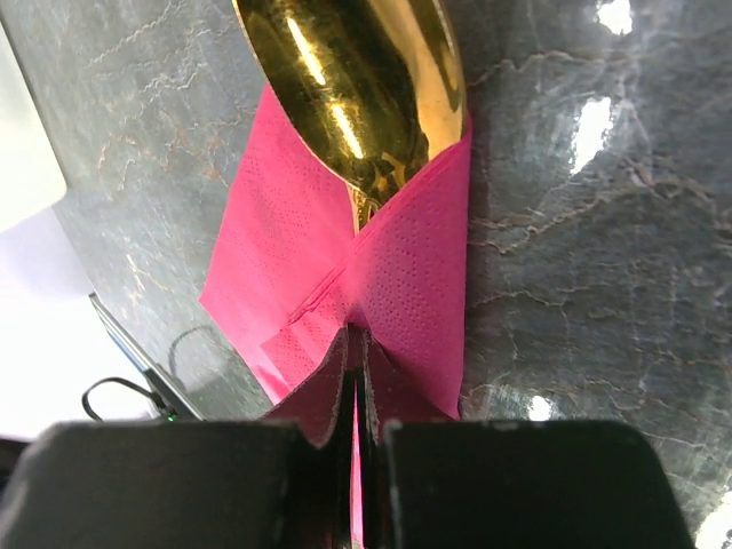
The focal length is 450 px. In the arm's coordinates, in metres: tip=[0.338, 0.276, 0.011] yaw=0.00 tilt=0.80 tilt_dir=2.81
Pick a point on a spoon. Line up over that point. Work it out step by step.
Spoon: at (364, 73)
Spot straight below the gripper: (366, 332)
Offset right in the image ~ 0.007 m
Offset up in the image ~ 0.084 m
Image right, in the arm's axes = (cos(yaw), sin(yaw)) = (cos(0.00), sin(0.00)) = (1.000, 0.000)
Image up, in the arm's axes = (-sin(yaw), cos(yaw)) = (0.000, 1.000)
Move = offset right * image right + offset up * image up = 0.007 * (1.000, 0.000) + 0.084 * (0.000, 1.000) = (0.007, 0.084) m
New position = tip + move = (0.338, 0.276) + (0.007, 0.084) = (0.345, 0.360) m
Length of the move = sqrt(0.007**2 + 0.084**2) = 0.084 m
Lined up already (within 0.02 m)? 0.084 >= 0.02, so no
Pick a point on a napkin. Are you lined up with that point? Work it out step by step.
Napkin: at (293, 275)
Spot straight below the gripper: (366, 332)
Offset right in the image ~ -0.036 m
Offset up in the image ~ 0.007 m
Image right, in the arm's axes = (cos(yaw), sin(yaw)) = (cos(0.00), sin(0.00)) = (1.000, 0.000)
Image up, in the arm's axes = (-sin(yaw), cos(yaw)) = (0.000, 1.000)
Move = offset right * image right + offset up * image up = -0.036 * (1.000, 0.000) + 0.007 * (0.000, 1.000) = (-0.036, 0.007) m
New position = tip + move = (0.338, 0.276) + (-0.036, 0.007) = (0.302, 0.283) m
Length of the move = sqrt((-0.036)**2 + 0.007**2) = 0.037 m
Lined up (within 0.02 m)? 0.037 >= 0.02, so no
